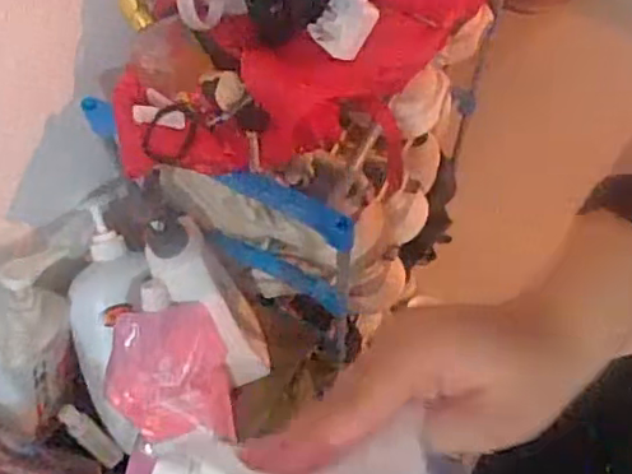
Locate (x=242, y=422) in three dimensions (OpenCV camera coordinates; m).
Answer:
(-0.079, 0.200, 0.813)

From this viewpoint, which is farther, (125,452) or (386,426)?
(125,452)

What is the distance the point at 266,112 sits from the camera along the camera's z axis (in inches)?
23.82

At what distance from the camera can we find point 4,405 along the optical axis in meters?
0.725

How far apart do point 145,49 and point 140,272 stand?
9.74 inches

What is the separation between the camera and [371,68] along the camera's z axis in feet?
1.967

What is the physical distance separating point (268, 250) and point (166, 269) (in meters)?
0.110

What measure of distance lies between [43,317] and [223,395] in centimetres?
19.5

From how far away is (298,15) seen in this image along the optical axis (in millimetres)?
606

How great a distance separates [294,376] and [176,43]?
410 mm

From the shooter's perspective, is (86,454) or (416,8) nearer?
(416,8)

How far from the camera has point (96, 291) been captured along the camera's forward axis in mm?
756

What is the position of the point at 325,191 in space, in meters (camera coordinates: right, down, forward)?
(0.009, -0.040, 0.663)

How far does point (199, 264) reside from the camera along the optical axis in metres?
0.709

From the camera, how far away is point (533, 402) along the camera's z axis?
320 millimetres

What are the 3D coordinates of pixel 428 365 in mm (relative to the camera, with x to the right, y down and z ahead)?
(48, 54, 316)

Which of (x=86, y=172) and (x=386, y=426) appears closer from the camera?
(x=386, y=426)

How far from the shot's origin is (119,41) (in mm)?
694

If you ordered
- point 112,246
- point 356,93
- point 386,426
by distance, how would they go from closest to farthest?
point 386,426 → point 356,93 → point 112,246

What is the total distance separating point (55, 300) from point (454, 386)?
0.540 meters

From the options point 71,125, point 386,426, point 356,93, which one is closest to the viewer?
point 386,426

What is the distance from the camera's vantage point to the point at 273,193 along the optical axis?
60.2 cm

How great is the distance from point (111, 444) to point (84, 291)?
0.158 metres
